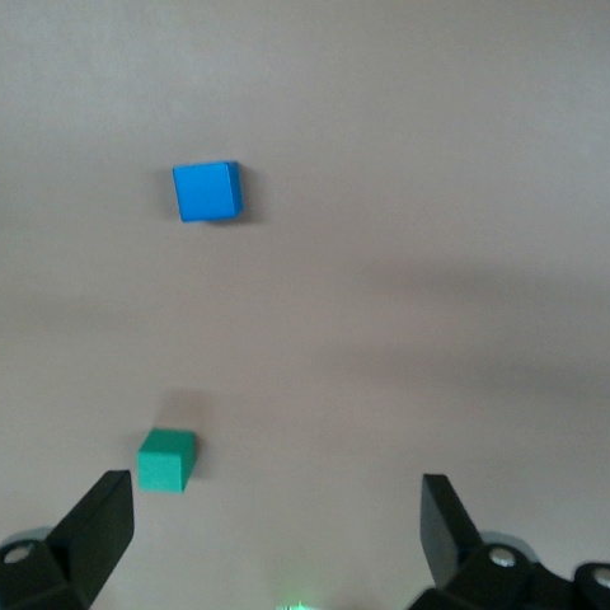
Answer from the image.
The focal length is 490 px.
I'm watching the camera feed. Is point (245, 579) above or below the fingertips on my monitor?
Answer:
Below
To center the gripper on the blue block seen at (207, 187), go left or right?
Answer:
Left
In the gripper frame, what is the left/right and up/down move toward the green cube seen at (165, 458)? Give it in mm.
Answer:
145 mm to the left; 143 mm down
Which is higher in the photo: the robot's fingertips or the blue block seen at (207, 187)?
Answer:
The blue block seen at (207, 187)
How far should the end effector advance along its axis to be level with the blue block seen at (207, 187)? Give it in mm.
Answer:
285 mm
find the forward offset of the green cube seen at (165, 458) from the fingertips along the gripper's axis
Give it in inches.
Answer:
13.7 in
